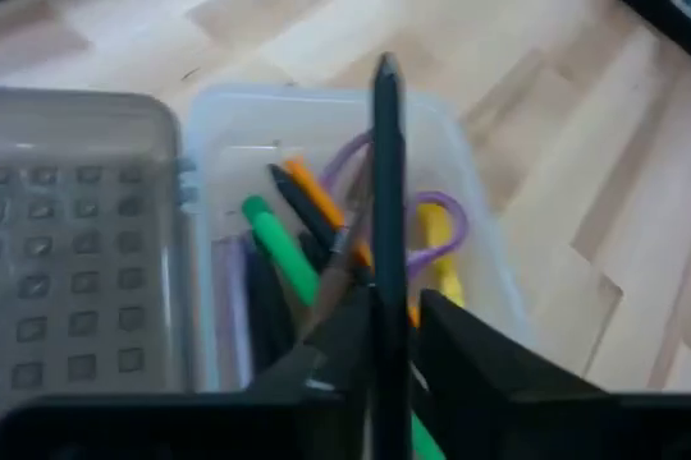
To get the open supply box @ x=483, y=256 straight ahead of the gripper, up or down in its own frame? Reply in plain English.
To aim directly at the open supply box @ x=483, y=256, the end effector must shift, in its own frame, down.

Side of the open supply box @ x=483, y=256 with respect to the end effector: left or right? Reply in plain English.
The side of the gripper that the open supply box @ x=483, y=256 is on is the right.

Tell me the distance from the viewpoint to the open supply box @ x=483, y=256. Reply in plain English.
The distance from the camera to the open supply box @ x=483, y=256 is 23.1 cm.

